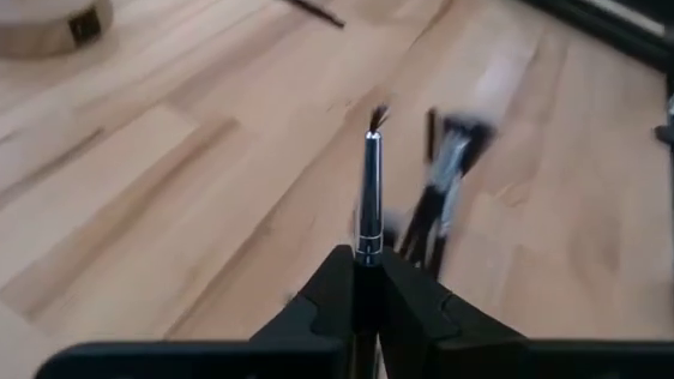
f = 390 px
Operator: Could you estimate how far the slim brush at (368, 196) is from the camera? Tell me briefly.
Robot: It's 97 millimetres away.
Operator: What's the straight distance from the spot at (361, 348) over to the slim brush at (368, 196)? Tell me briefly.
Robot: That's roughly 37 millimetres.
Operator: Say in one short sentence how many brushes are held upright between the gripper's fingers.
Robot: One brush is held upright between the gripper's fingers.
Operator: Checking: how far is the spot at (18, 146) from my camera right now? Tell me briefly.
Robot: I'd estimate 264 millimetres.
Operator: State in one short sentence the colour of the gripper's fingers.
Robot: The gripper's fingers are black.
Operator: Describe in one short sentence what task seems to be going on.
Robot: A gripper seems to be picking up or moving a small brush above a wooden surface, perhaps to sort brushes.
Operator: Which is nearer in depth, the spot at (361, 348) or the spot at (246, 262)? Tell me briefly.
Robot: The spot at (361, 348), by the look of it.
